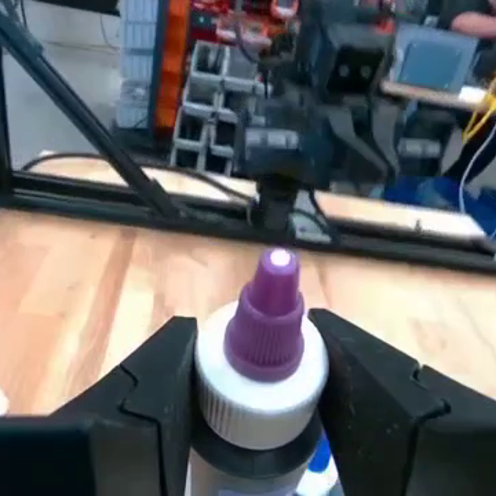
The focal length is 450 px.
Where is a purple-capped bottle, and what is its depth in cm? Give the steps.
Pixel: (261, 356)
Edge pixels: (197, 370), (325, 376)
Span in pixels = sqrt((325 - 197)^2 + (376 - 370)^2) = 128 px
Physical span: about 2.5 cm
Depth = focal length * physical span / span in pixels = 450 * 2.5 / 128 = 8.8 cm
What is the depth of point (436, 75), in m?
1.901
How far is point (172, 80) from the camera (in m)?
2.325
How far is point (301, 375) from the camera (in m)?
0.087
